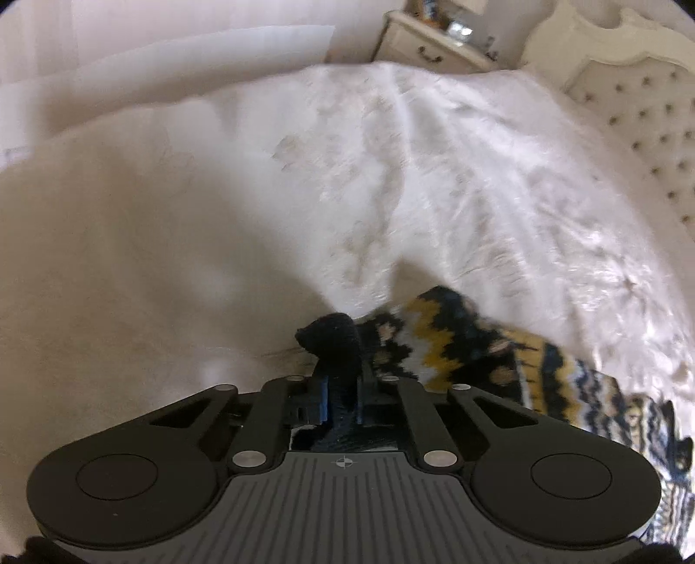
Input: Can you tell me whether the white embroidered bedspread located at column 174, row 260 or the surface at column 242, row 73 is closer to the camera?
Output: The white embroidered bedspread located at column 174, row 260.
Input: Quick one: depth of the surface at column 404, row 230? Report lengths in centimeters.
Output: 20.0 cm.
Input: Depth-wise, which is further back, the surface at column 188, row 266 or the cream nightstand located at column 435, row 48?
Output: The cream nightstand located at column 435, row 48.
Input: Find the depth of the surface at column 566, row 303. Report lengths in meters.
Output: 0.259 m.
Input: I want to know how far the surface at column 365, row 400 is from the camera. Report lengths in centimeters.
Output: 9.8 cm.
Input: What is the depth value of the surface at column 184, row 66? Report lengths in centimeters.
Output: 67.8 cm.
